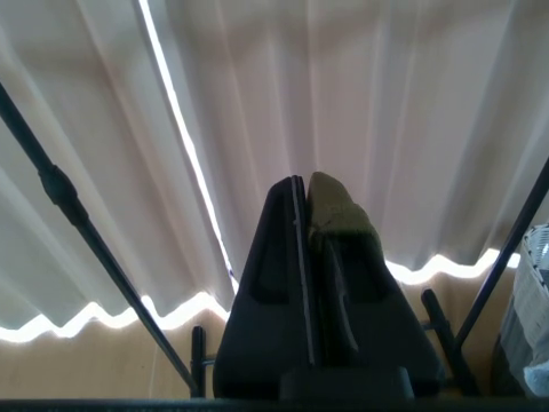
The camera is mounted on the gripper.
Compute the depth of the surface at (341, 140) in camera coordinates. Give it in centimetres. 84.0
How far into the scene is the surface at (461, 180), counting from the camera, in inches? 36.4
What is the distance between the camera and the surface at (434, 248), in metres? 1.117
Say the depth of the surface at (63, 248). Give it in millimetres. 1024
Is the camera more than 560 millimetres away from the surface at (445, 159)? Yes
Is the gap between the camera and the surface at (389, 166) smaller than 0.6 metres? No
